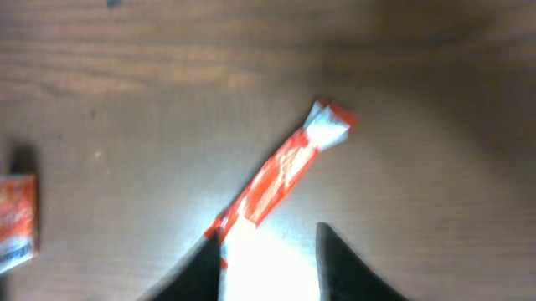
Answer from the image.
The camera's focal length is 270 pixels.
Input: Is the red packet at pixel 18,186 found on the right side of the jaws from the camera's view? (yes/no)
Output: no
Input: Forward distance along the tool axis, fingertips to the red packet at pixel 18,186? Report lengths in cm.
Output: 11.6 centimeters
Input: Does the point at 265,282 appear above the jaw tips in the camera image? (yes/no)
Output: no
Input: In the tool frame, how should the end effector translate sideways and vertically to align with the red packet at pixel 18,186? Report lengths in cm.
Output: left: 20.5 centimeters / down: 5.0 centimeters
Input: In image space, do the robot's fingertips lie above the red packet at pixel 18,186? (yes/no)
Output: no
